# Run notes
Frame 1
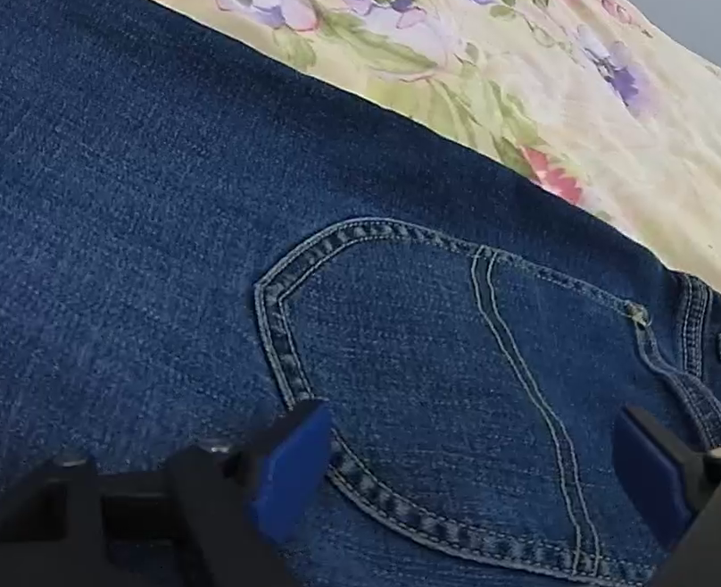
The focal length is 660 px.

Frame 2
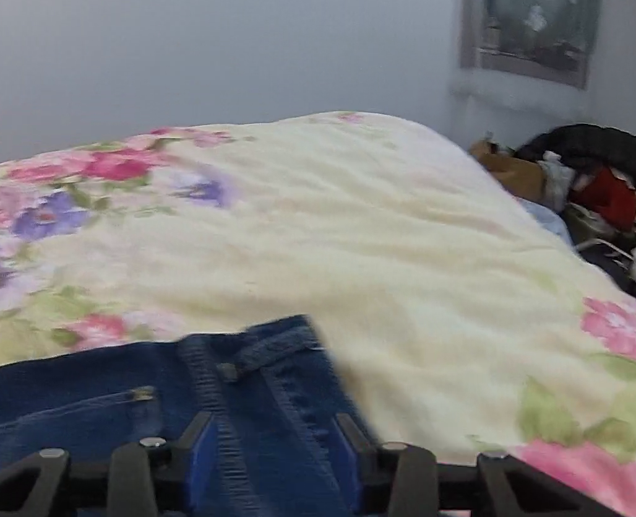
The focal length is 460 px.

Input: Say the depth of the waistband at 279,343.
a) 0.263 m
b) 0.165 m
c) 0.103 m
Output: a)
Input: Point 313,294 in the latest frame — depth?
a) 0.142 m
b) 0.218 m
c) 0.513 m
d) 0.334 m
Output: d)
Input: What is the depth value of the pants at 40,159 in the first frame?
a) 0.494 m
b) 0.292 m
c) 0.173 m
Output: c)
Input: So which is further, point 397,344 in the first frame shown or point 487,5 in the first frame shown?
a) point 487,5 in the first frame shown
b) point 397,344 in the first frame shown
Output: a)
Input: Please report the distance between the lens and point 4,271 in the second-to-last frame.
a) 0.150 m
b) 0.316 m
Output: a)
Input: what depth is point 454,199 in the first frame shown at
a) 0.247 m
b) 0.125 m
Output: a)
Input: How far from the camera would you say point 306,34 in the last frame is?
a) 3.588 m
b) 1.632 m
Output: b)
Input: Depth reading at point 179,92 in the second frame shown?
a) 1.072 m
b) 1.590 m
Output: b)
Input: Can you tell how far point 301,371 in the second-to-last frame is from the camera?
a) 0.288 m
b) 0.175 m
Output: b)
